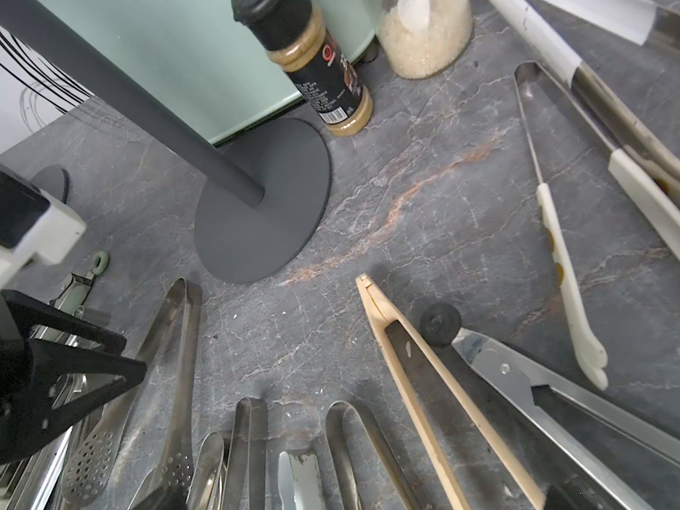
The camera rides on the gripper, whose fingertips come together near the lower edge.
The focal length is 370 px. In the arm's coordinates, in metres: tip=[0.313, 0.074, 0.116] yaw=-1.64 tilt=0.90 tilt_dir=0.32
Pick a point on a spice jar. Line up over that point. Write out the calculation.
Spice jar: pixel (274, 8)
Where the gripper would land: (445, 476)
Gap right in the picture ≈ -0.056 m
Gap up in the picture ≈ 0.212 m
Picture right, in the arm's axes = (cos(yaw), sin(yaw)) = (cos(-1.64), sin(-1.64)) = (-0.069, -0.998)
Picture up, in the arm's axes = (-sin(yaw), cos(yaw)) = (0.998, -0.069)
Move = gap right × picture right + gap up × picture up = -0.056 × (-0.069, -0.998) + 0.212 × (0.998, -0.069) = (0.215, 0.041) m
New position = tip + move = (0.313, 0.074) + (0.215, 0.041) = (0.528, 0.115) m
Distance to move = √(0.215² + 0.041²) = 0.219 m
Lined up to begin with (within 0.02 m)? 0.219 ≥ 0.02, so no
